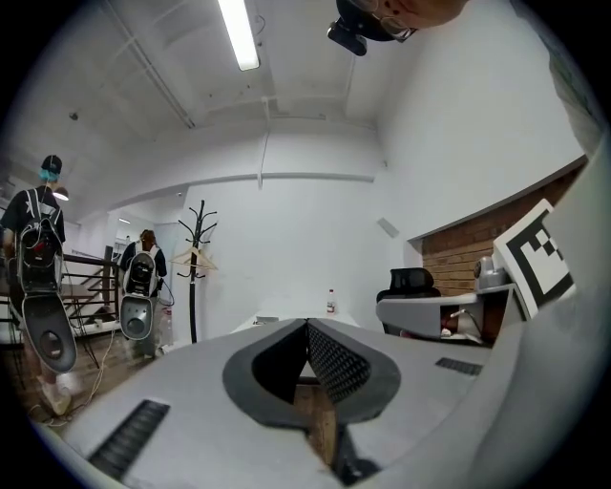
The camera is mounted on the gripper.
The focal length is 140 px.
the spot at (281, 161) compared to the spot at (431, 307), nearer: The spot at (431, 307)
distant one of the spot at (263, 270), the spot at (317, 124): The spot at (317, 124)
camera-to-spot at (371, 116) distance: 1.52 m
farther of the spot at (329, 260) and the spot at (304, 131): The spot at (304, 131)
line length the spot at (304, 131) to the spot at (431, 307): 2.18 m
